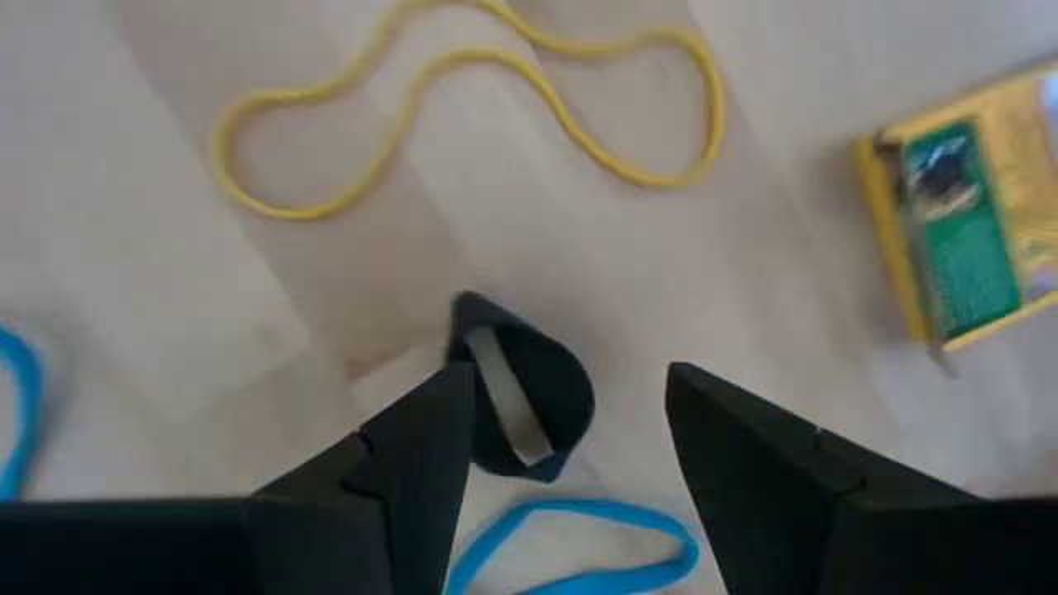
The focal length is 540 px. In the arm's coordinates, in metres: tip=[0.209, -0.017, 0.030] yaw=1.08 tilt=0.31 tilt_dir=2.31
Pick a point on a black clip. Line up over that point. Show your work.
Black clip: pixel (516, 405)
Going straight down, the gripper lands at: (547, 348)
Gap right in the image ~ -0.008 m
Gap up in the image ~ -0.017 m
Image right, in the arm's axes = (cos(yaw), sin(yaw)) = (cos(1.08), sin(1.08)) = (0.471, 0.882)
Image up, in the arm's axes = (-sin(yaw), cos(yaw)) = (-0.882, 0.471)
Move = gap right * image right + gap up * image up = -0.008 * (0.471, 0.882) + (-0.017) * (-0.882, 0.471) = (0.011, -0.015) m
Goal = tip + move = (0.209, -0.017) + (0.011, -0.015) = (0.220, -0.032) m
Length of the move = sqrt(0.011**2 + (-0.015)**2) = 0.019 m
Lined up to begin with (within 0.02 m)? 0.019 < 0.02, so yes
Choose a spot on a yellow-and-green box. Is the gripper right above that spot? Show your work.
Yellow-and-green box: pixel (967, 223)
Going straight down, the gripper lands at: (547, 348)
Gap right in the image ~ 0.127 m
Gap up in the image ~ 0.037 m
Image right, in the arm's axes = (cos(yaw), sin(yaw)) = (cos(1.08), sin(1.08)) = (0.471, 0.882)
Image up, in the arm's axes = (-sin(yaw), cos(yaw)) = (-0.882, 0.471)
Move = gap right * image right + gap up * image up = 0.127 * (0.471, 0.882) + 0.037 * (-0.882, 0.471) = (0.027, 0.129) m
Goal = tip + move = (0.209, -0.017) + (0.027, 0.129) = (0.236, 0.112) m
Length of the move = sqrt(0.027**2 + 0.129**2) = 0.132 m
Lined up (within 0.02 m)? 0.132 >= 0.02, so no
